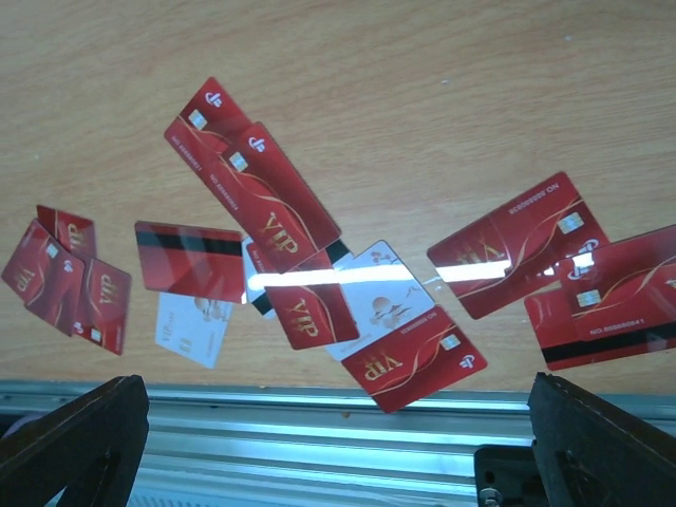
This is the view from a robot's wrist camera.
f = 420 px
If I drag the white card at pixel (191, 327) straight toward the red VIP credit card at pixel (501, 258), which way does it move in the image, left or right?
Right
Taking horizontal pixel position as a number rising toward the right, does the white card at pixel (191, 327) score lower than the red VIP credit card at pixel (501, 258)?
Yes
